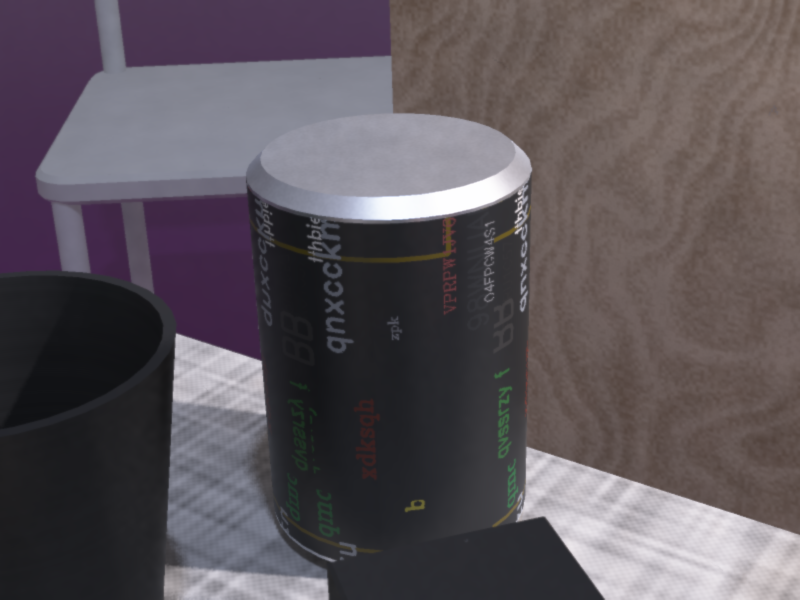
[request] Straight-line distance, the spot at (248, 30) to the can at (392, 328)?
a: 353.3 cm b: 1155.0 cm c: 638.7 cm
[reply] a
[request] Tell me if the spot at (536, 373) is beyond 30 cm from the camera.
a: Yes b: No
[reply] a
[request] Which is nearer to the camera, would you say: the spot at (126, 463) or the spot at (248, 30)?
a: the spot at (248, 30) b: the spot at (126, 463)
[reply] b
[request] Given the can at (392, 328) and the spot at (591, 470), return the one farther from the camera.
a: the can at (392, 328) b: the spot at (591, 470)
[reply] b
[request] Work out whether the spot at (270, 342) or the spot at (724, 435) is the more distant one.
a: the spot at (724, 435) b: the spot at (270, 342)
[reply] a
[request] Along the viewing direction, how far away is the spot at (74, 567)?
a: 19.3 cm b: 27.5 cm
[reply] b
[request] Determine the distance from the spot at (74, 567) to the spot at (126, 463).
[reply] 2.6 cm
